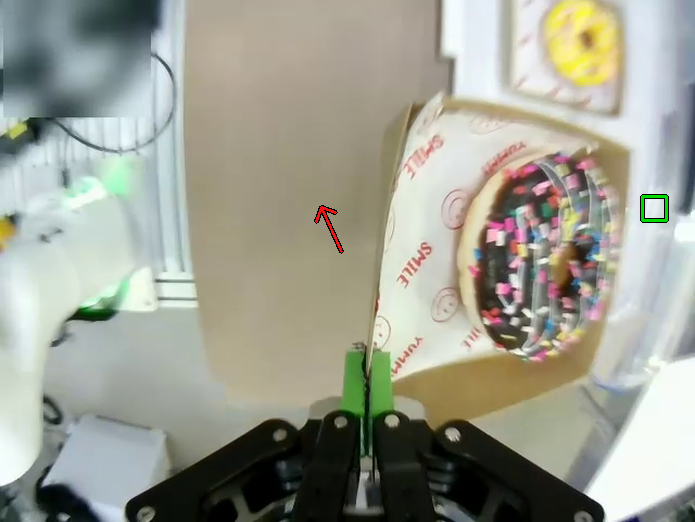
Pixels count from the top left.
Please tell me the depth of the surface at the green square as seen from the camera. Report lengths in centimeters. Roughly 38.1 centimetres.
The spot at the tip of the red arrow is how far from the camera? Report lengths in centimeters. Roughly 38.3 centimetres.
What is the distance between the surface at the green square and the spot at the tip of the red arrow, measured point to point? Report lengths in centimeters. Roughly 40.7 centimetres.
